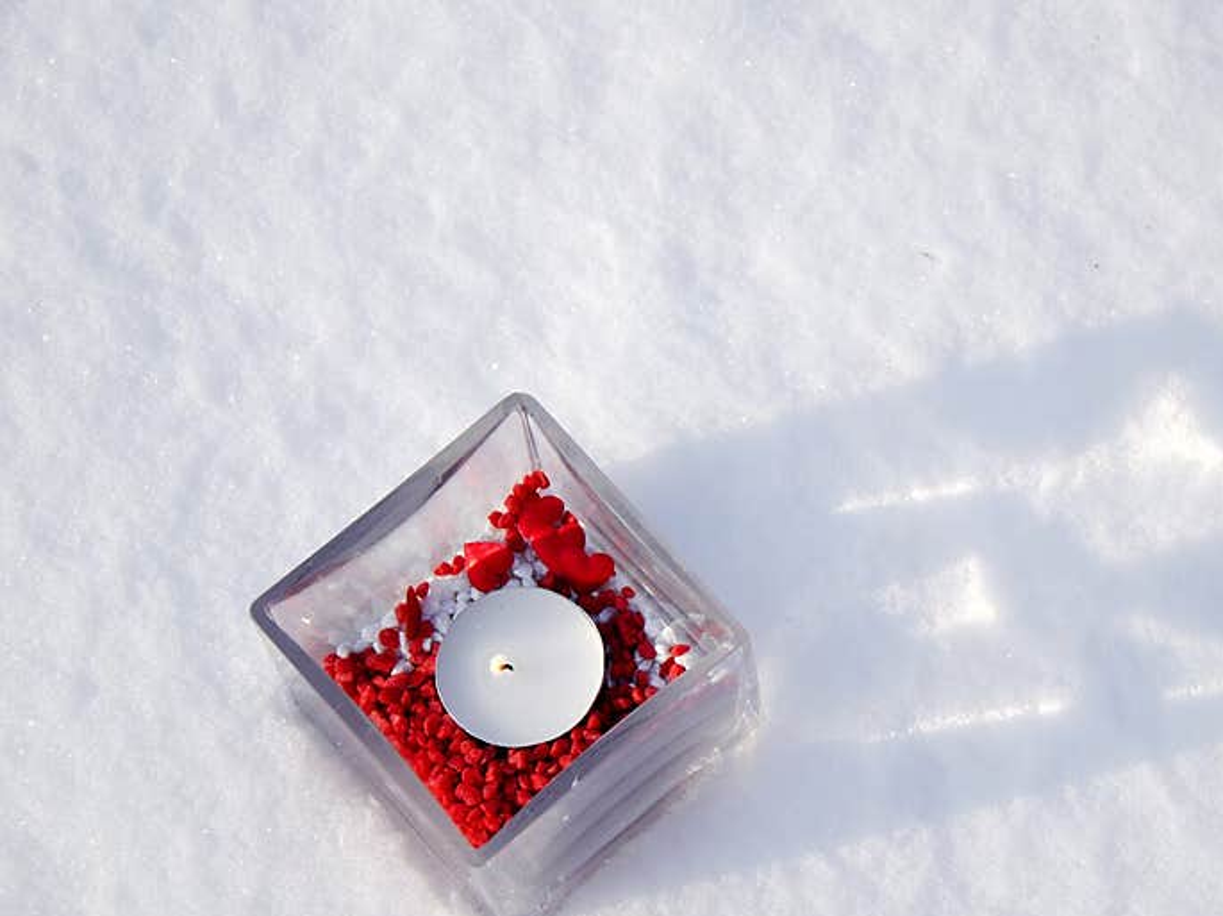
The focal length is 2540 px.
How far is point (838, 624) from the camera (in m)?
0.590
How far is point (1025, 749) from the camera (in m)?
0.584
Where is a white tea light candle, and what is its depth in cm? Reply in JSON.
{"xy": [520, 666], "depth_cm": 55.1}
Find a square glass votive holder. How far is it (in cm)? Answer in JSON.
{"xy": [606, 763], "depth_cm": 53.8}
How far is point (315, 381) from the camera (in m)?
0.605
